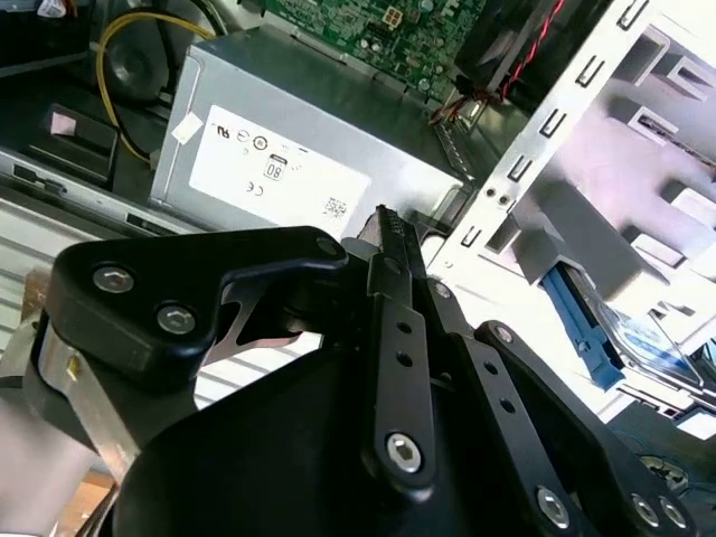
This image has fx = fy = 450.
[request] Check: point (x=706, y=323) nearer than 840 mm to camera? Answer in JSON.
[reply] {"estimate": true}
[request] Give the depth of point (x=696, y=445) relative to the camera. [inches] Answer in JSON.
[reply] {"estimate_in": 69.3}
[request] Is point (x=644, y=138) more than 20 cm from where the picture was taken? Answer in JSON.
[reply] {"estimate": true}
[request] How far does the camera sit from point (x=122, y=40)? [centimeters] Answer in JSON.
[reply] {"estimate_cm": 31.5}
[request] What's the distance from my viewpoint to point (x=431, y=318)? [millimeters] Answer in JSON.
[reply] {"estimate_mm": 116}
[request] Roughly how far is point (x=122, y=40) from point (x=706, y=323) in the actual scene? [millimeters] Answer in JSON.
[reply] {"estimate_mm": 580}
